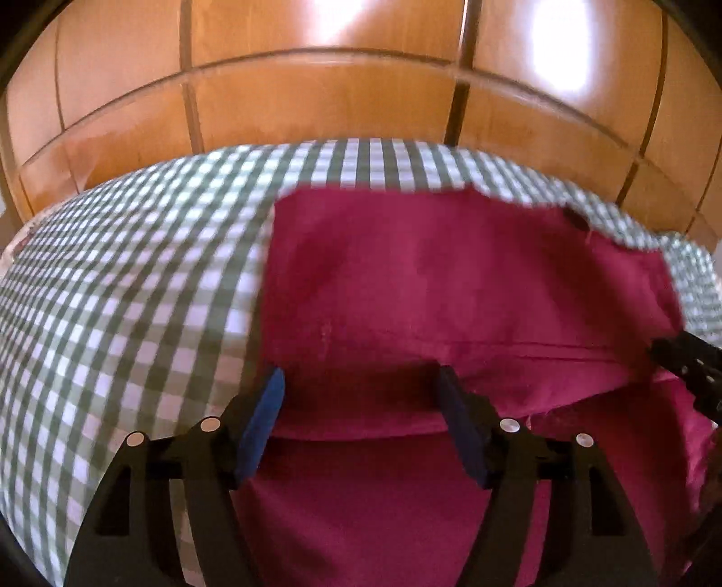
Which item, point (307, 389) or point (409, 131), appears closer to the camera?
point (307, 389)

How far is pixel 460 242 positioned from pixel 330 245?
0.08 metres

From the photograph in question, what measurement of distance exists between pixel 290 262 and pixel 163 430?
110 mm

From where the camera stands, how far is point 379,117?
300mm

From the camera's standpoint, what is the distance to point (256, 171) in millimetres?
246

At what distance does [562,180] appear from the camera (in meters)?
0.33

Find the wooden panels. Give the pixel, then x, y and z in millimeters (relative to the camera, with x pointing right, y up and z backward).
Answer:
(325, 100), at (-46, 260, -279)

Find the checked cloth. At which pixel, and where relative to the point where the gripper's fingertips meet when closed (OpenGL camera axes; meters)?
(136, 289), offset (-0.153, 0.047, -0.014)

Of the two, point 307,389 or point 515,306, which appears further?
point 515,306

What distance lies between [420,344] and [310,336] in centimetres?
4.9

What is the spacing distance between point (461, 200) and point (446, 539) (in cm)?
21.8

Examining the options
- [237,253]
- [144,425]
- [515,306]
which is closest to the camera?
[144,425]

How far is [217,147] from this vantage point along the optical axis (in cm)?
31.0

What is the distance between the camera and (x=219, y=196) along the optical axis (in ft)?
0.71

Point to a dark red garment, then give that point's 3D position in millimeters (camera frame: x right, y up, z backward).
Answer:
[451,289], at (48, 9, -143)

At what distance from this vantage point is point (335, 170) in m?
0.25

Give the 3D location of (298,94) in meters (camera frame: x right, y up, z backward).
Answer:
(-0.080, 0.267, -0.270)

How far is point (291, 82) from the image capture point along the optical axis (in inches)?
10.06

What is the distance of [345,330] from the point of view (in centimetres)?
12.2

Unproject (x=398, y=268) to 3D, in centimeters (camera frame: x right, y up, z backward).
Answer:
(1.9, 2.0, -14.4)
